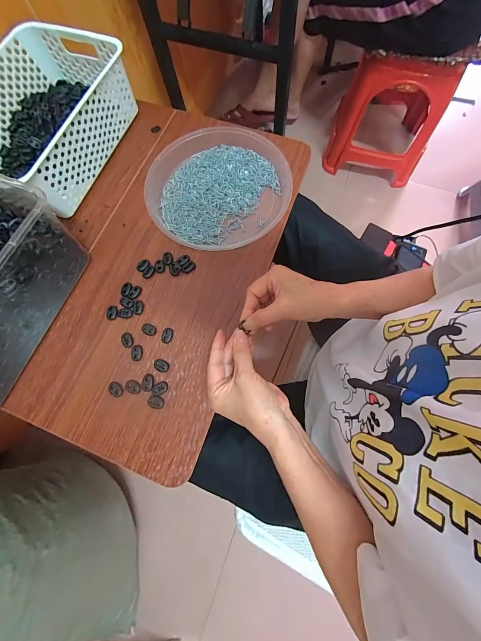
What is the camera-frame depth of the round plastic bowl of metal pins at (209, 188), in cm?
46.8
